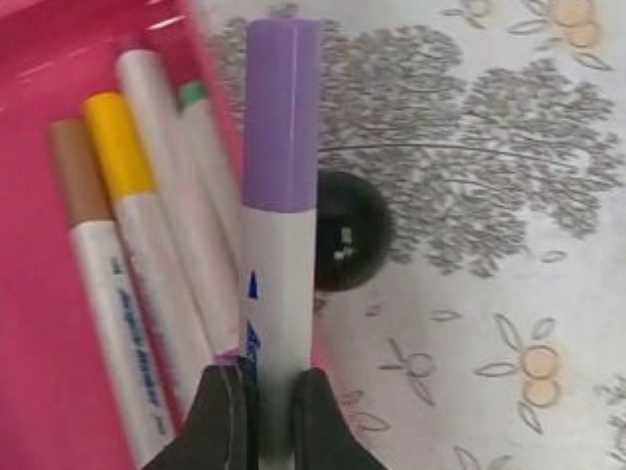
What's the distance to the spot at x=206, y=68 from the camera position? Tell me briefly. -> About 20.0 cm.
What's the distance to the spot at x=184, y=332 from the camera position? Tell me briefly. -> About 22.2 cm.
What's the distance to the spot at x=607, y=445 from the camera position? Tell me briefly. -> About 22.3 cm.
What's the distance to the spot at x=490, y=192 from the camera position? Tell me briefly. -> About 23.4 cm.
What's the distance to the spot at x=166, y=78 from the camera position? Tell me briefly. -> About 23.9 cm.
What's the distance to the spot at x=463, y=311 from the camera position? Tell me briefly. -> About 23.2 cm.
